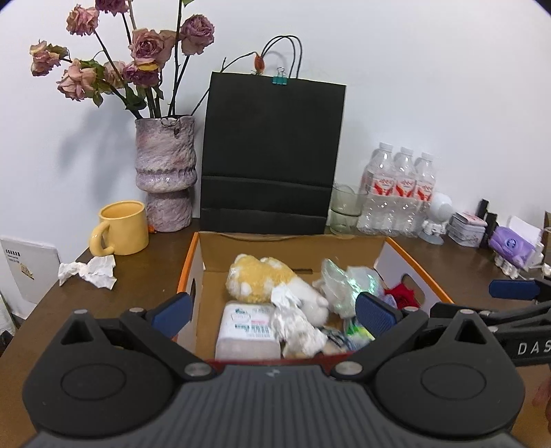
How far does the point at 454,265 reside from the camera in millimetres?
501

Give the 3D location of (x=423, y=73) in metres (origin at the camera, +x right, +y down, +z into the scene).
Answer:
(0.375, -0.395, 0.477)

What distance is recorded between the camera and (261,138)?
0.45 m

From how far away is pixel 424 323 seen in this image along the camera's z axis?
79mm

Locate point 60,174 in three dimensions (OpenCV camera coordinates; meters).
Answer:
(-0.622, -0.165, 0.544)

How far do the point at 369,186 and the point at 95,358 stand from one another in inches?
23.53

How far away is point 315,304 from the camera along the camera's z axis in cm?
29.7

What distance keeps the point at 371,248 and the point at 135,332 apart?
16.66 inches

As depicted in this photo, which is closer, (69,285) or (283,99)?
(69,285)

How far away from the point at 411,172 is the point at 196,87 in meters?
0.54

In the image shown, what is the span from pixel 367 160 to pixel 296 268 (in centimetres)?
33.9

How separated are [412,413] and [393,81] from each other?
2.143ft

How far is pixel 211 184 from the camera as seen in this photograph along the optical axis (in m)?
0.47

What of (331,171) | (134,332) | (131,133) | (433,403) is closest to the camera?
(433,403)

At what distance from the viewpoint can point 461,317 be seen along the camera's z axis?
0.07 meters

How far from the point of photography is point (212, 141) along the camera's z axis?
1.450 feet

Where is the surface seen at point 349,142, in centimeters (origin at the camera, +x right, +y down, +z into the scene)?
(17.7, -20.8, 56.2)

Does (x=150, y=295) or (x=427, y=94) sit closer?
(x=150, y=295)

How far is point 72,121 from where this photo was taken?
19.20 inches

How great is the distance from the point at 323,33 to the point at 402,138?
1.039 ft

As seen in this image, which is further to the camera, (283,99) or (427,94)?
(427,94)

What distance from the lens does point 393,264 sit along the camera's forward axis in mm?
404

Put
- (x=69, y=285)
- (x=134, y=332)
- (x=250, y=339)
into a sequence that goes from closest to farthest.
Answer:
(x=134, y=332), (x=250, y=339), (x=69, y=285)
